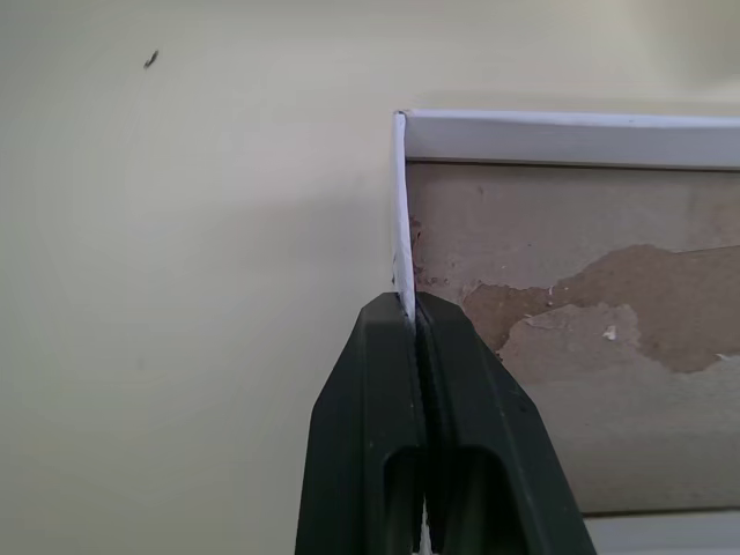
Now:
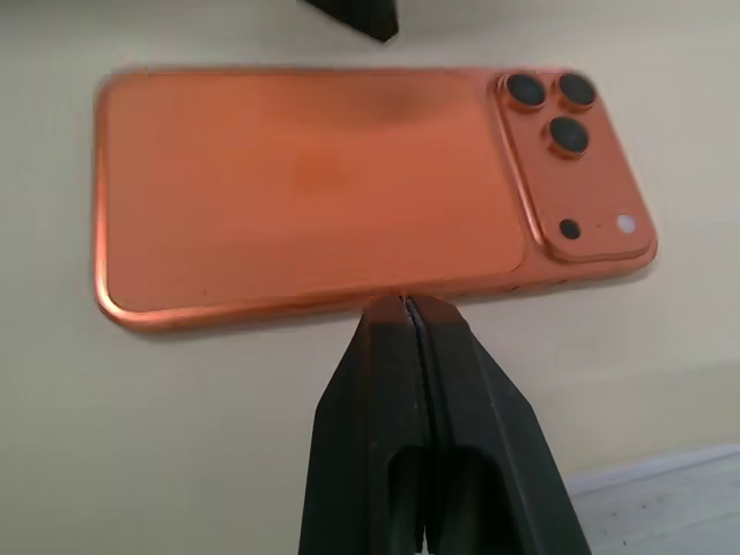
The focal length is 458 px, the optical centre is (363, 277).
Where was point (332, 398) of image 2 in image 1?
on the gripper
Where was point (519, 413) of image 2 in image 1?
on the gripper
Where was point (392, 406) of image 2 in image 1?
on the gripper
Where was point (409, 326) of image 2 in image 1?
on the gripper
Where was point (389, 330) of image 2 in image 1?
on the gripper
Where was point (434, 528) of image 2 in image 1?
on the gripper
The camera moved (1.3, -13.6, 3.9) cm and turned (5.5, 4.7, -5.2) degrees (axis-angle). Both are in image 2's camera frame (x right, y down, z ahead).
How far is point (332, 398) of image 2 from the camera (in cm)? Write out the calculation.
Same point in image 1: it moves with the camera, so can't triangulate
Depth by eye ≈ 6.6 cm
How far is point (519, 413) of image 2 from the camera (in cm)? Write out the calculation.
Same point in image 1: it moves with the camera, so can't triangulate
Depth by eye ≈ 6.3 cm
